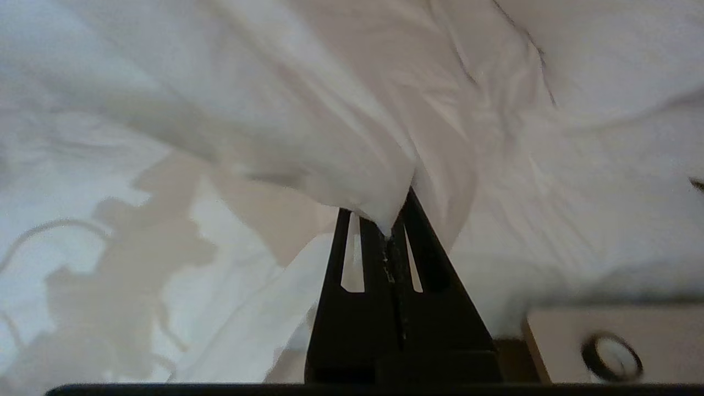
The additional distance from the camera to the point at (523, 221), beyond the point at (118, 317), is 99 millimetres.
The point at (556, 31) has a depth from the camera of 495 millimetres.
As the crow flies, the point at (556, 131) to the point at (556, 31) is 142 millimetres.
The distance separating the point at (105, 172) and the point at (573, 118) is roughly 606 millimetres.
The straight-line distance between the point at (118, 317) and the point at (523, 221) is 507 millimetres.
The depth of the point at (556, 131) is 495 millimetres.
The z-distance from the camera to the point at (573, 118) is 485 millimetres.
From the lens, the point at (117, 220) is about 394 millimetres away.
